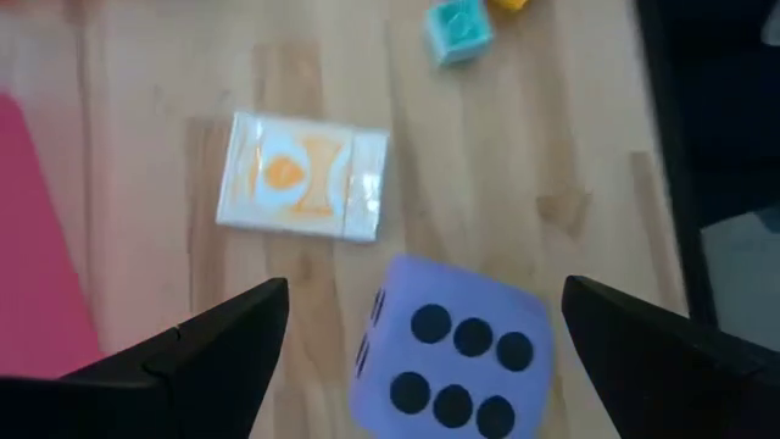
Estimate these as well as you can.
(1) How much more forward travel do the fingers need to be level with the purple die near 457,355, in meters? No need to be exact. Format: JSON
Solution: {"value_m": 0.04}
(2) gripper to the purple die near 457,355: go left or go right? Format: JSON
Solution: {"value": "right"}
